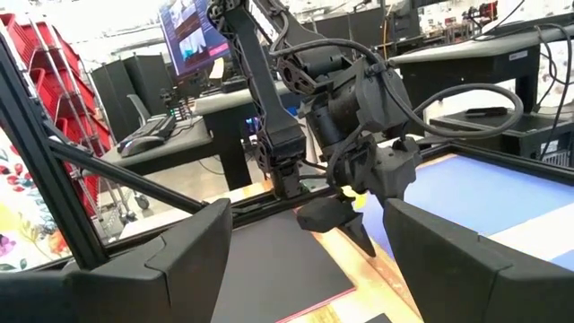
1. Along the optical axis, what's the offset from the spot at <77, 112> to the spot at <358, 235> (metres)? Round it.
-1.86 metres.
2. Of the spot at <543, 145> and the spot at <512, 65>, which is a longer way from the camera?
The spot at <543, 145>.
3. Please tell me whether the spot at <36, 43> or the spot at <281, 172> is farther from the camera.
The spot at <36, 43>.
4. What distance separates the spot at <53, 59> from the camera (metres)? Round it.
2.11 metres.
